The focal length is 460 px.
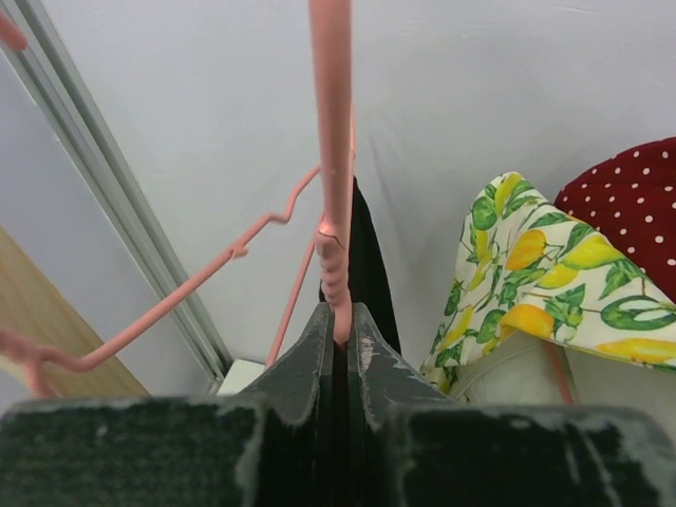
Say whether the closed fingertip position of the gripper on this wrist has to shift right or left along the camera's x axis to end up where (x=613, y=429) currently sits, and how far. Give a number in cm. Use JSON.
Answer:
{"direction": "right", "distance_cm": 1.8}

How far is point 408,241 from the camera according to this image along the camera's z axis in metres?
0.400

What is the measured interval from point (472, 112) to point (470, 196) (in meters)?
0.069

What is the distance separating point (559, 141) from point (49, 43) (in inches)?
15.36

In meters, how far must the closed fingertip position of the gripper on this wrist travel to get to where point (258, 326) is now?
0.467

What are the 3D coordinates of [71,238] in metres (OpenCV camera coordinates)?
(-0.252, -0.015, 0.435)

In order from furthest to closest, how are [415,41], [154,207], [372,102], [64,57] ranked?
[154,207], [64,57], [372,102], [415,41]

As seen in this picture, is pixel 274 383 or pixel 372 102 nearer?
pixel 274 383

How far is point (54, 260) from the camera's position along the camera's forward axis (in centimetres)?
42.2

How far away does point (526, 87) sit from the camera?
27.9 cm

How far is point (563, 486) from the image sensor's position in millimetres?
29

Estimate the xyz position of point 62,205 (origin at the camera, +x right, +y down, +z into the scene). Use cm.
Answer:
(-25.3, -4.4, 42.3)

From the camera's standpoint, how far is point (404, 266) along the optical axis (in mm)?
425

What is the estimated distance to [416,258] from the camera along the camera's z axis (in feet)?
1.355

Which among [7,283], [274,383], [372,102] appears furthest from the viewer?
[372,102]

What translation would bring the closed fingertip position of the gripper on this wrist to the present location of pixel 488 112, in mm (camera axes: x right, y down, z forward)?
(97, -112, 148)

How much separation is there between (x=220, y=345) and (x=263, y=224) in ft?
0.950

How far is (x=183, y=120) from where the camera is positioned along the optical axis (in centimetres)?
38.8

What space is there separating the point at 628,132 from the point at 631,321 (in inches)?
8.08

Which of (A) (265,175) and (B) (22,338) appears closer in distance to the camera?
(B) (22,338)

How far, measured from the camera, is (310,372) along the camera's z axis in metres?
0.089

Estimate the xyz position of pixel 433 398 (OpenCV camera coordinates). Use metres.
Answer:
(0.016, 0.024, 0.075)

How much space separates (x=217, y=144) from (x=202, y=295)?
25.0 cm

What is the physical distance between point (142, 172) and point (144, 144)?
0.038 meters

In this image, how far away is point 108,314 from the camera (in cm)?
48.9

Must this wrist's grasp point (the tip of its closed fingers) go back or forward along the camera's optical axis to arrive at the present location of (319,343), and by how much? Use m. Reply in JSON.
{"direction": "back", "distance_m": 0.045}

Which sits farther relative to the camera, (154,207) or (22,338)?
(154,207)
